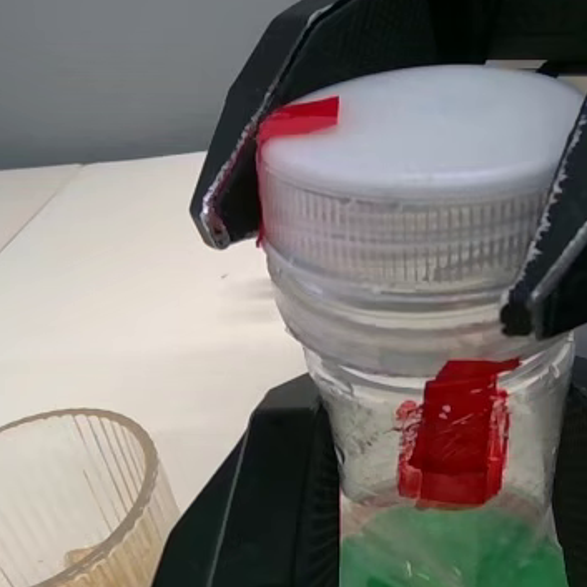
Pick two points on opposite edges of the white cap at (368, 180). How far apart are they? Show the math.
True size ≈ 2.9 cm
Opposite edges: (261, 180), (551, 180)
Apparent size = 551 - 261 = 290 px
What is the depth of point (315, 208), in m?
0.061
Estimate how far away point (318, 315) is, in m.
0.066
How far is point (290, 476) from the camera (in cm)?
6.7
